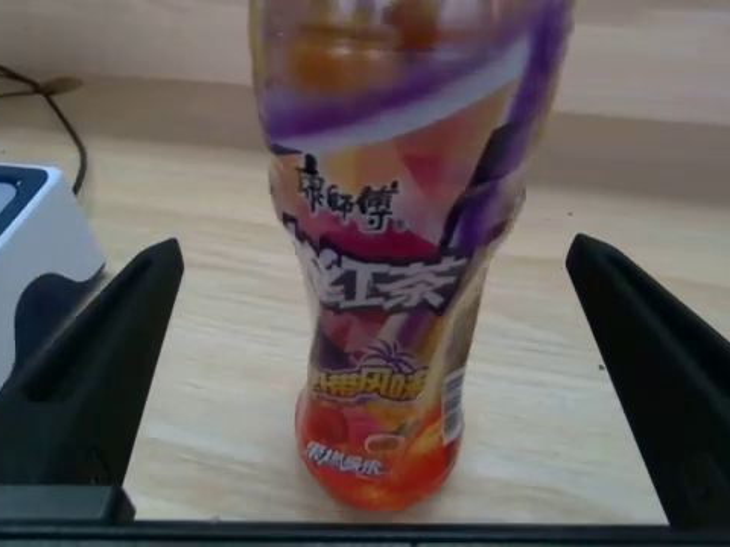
which of the bottle located at 388,304 and the point at 707,99 does the camera see from farther away
The farther one is the point at 707,99.
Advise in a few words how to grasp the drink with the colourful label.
Grip its narrow waist gently, keeping it upright
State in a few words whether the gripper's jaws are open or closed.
The jaws are wide open
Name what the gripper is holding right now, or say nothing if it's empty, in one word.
Nothing
When you look at this photo, can you tell me which of the two, the point at 485,335 or the point at 545,442, is positioned farther away from the camera that took it?
The point at 485,335 is more distant.
